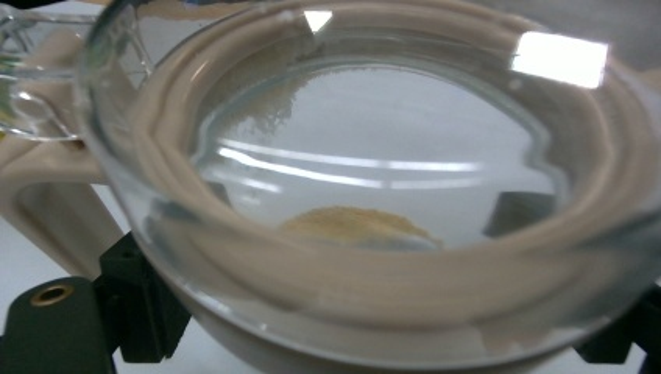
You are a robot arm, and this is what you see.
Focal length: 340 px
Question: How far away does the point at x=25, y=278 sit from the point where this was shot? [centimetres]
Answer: The depth is 16.8 centimetres.

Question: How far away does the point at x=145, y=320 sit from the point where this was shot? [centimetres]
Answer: The depth is 6.7 centimetres.

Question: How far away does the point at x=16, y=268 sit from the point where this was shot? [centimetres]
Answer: The depth is 17.2 centimetres.

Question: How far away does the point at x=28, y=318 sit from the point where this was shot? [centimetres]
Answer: The depth is 5.7 centimetres.

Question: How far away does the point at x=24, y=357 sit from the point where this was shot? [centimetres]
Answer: The depth is 5.1 centimetres.

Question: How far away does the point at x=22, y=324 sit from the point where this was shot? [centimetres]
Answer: The depth is 5.6 centimetres.

